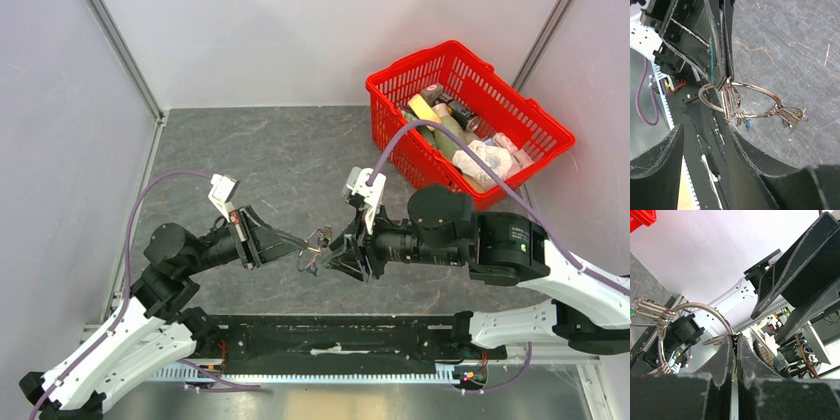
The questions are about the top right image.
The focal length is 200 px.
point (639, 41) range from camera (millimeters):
436
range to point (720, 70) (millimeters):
171
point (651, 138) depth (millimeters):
544
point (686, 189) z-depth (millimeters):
496
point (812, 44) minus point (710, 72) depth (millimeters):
408
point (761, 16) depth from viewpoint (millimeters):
631
